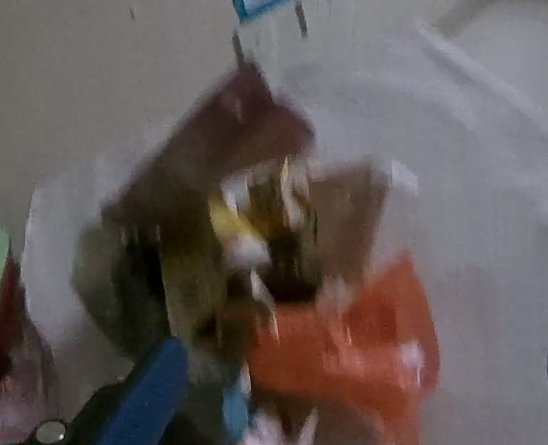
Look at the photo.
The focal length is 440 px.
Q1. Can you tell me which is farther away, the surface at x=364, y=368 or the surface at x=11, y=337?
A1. The farther one is the surface at x=11, y=337.

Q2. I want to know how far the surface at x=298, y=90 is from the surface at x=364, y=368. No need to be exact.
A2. They're about 13 inches apart.

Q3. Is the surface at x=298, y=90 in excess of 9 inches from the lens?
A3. Yes.

